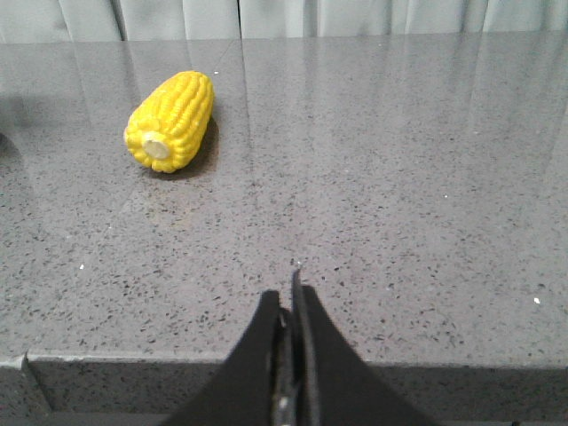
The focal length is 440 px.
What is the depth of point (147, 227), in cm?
26.7
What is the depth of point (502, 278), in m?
0.219
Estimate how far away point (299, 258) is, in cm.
23.6
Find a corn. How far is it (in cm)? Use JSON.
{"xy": [164, 132], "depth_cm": 30.0}
